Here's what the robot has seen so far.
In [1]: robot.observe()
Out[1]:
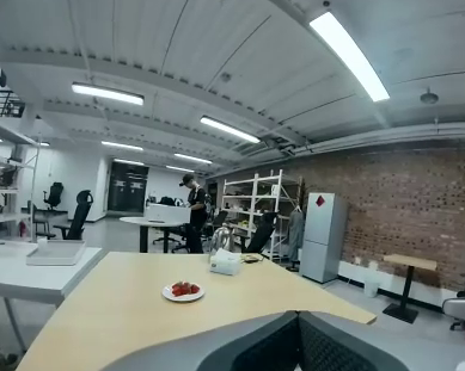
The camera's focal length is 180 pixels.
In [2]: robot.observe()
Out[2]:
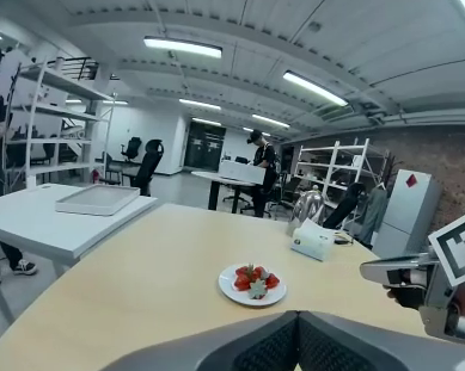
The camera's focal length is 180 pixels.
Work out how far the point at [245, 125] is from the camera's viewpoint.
18.4 feet

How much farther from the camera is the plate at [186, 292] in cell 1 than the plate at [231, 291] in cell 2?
0.9 feet

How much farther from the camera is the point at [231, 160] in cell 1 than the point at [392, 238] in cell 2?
14.3 feet

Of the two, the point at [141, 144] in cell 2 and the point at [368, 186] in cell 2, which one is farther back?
the point at [141, 144] in cell 2

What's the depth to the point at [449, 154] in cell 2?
4.7 feet

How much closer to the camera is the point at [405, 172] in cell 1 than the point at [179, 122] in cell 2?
13.5 feet

